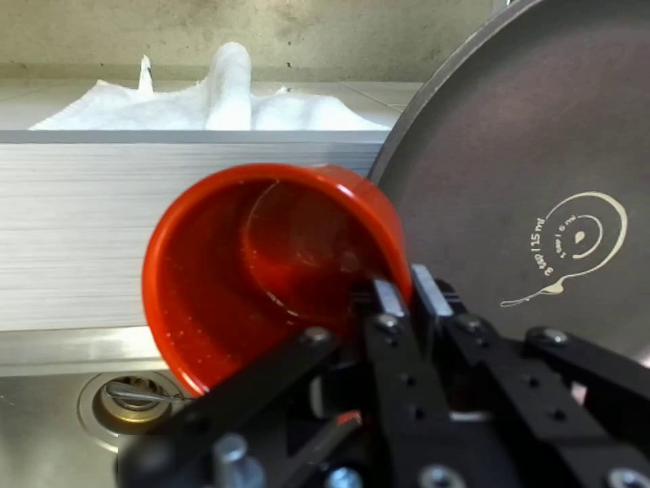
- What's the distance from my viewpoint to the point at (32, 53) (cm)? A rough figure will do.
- Approximately 105 cm.
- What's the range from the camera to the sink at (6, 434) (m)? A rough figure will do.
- Approximately 0.54 m.
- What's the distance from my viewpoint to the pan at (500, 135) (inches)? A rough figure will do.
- Approximately 11 in.
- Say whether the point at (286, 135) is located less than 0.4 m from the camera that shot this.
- Yes.
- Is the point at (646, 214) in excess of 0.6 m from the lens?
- No.
